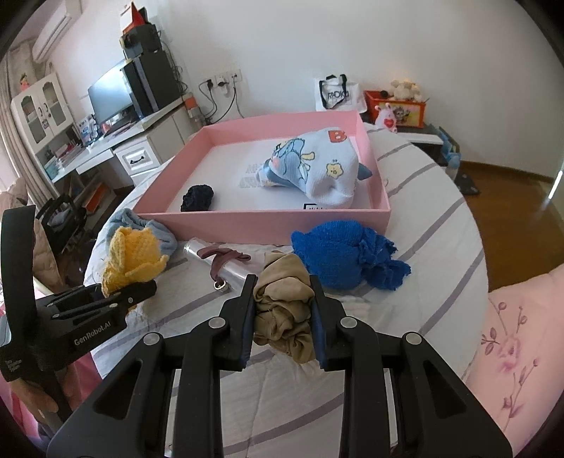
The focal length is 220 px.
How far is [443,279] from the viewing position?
0.142 m

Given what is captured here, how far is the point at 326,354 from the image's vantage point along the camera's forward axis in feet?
0.212

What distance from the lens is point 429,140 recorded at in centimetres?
86.3

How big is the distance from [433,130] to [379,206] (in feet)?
4.004

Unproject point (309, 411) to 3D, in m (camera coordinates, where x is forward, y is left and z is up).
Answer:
(0.103, -0.020, -0.120)

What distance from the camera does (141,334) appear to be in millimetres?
159

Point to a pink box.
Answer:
(267, 221)

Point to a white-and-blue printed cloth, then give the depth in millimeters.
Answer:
[317, 165], 174 millimeters

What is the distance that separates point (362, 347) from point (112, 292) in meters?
0.187

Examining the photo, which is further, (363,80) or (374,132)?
(363,80)

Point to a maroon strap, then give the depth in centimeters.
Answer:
[221,262], 16.2 centimeters

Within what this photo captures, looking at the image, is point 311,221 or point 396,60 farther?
point 396,60

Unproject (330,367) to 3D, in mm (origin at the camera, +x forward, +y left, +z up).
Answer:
(63, -18, -49)

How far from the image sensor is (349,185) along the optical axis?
0.173m

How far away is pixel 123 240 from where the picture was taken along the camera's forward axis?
5.91 inches

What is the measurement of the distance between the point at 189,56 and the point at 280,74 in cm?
59.9

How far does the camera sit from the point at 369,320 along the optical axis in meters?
0.137

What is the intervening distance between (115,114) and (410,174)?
1818 millimetres

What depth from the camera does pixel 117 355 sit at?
0.466 ft

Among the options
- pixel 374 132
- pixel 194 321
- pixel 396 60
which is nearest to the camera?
pixel 194 321
